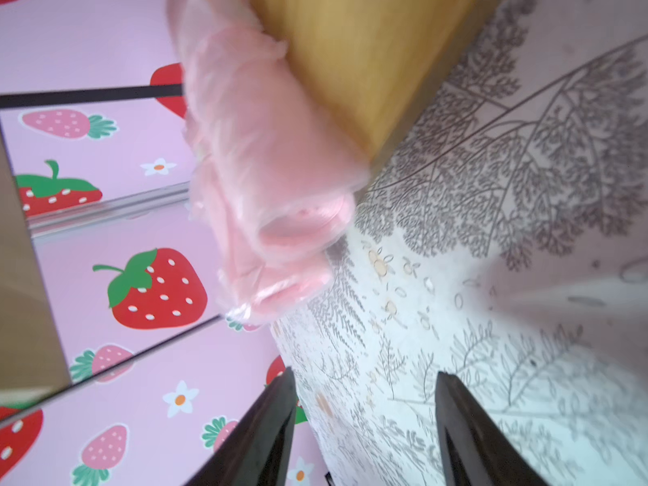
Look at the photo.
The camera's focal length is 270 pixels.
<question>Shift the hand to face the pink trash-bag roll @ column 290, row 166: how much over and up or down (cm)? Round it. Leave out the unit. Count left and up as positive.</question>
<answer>[+3, +6]</answer>
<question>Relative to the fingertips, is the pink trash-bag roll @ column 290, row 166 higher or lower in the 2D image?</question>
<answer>higher</answer>
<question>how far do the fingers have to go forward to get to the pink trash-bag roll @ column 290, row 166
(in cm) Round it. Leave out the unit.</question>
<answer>4</answer>
